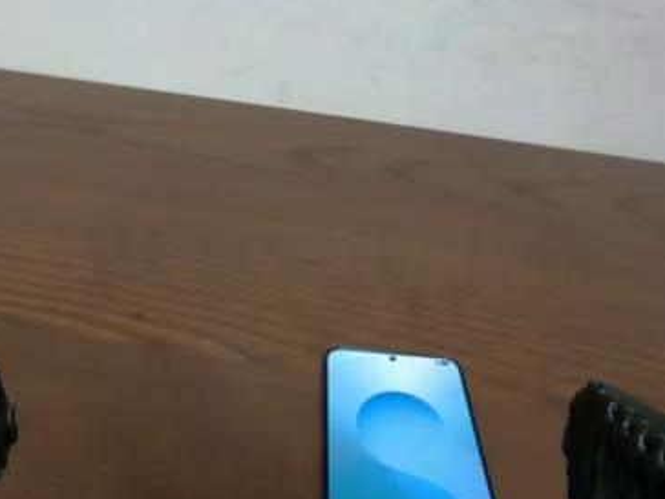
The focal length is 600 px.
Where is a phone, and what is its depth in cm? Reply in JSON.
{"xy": [406, 485], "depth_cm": 25.9}
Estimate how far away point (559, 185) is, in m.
0.534
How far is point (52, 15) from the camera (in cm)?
59.2
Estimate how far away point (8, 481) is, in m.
0.249
